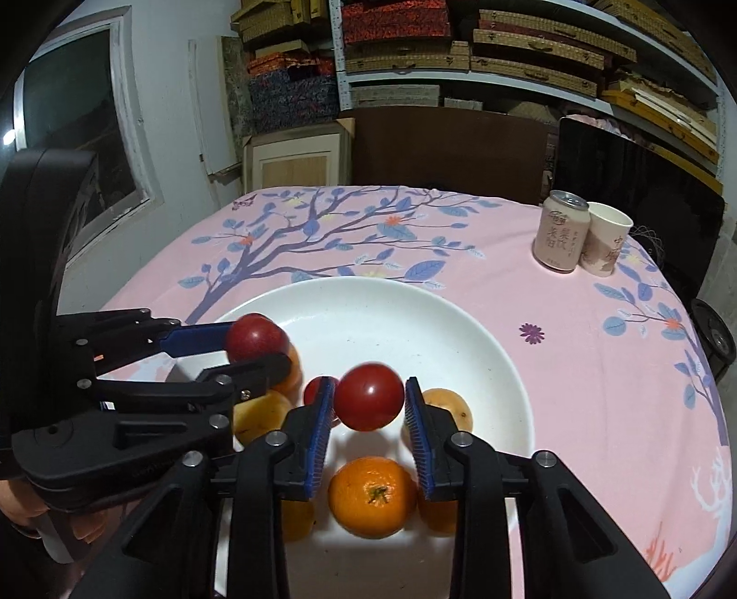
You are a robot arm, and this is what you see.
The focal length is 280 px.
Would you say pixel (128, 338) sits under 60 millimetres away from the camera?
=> no
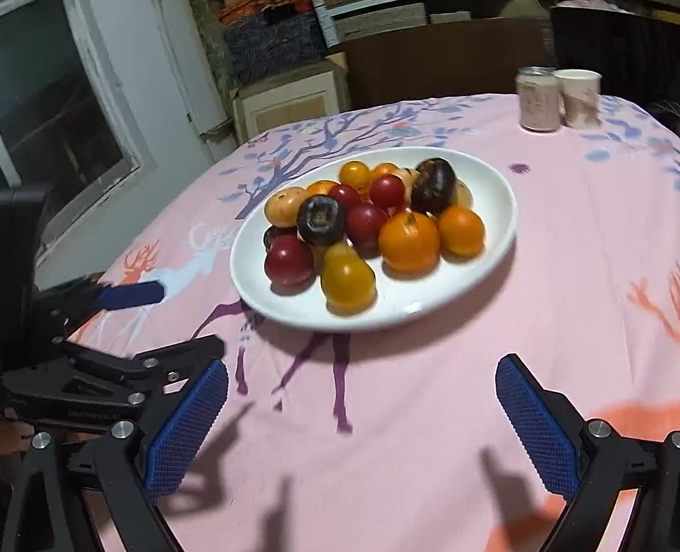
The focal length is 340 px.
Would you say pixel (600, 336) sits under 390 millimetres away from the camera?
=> yes
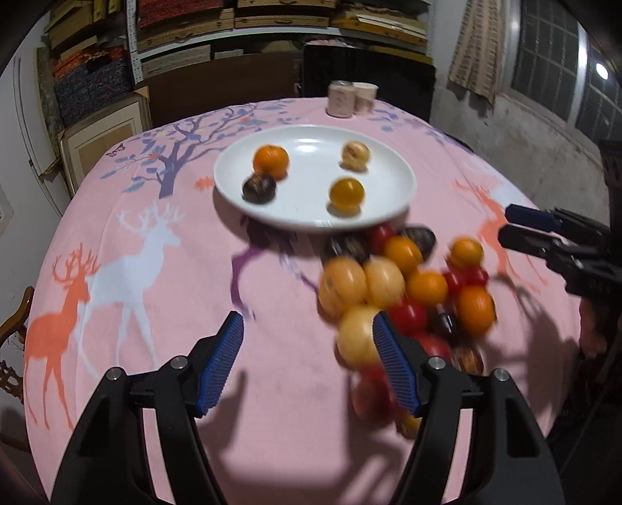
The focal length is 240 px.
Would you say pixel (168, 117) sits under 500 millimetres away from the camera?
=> no
